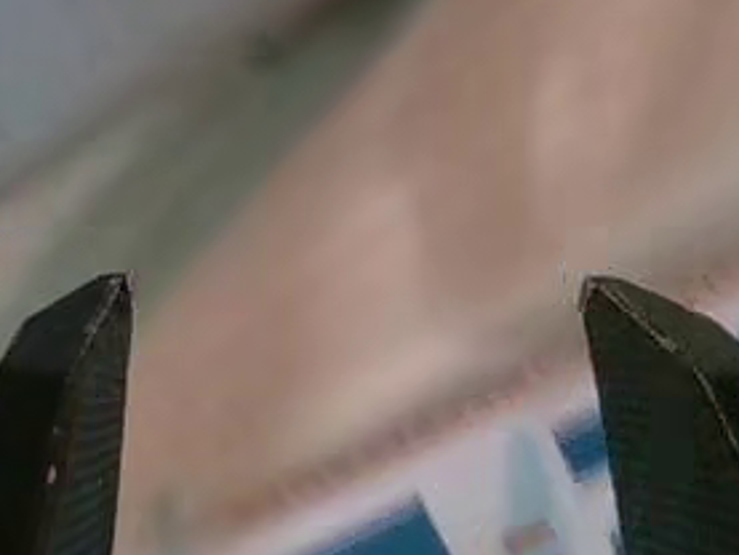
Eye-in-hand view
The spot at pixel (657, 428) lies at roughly 9.8 cm from the camera.
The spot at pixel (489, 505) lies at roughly 14.7 cm from the camera.
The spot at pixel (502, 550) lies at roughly 14.7 cm from the camera.
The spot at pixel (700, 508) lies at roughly 8.9 cm from the camera.
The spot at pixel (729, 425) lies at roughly 8.6 cm from the camera.
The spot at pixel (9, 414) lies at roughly 8.2 cm from the camera.
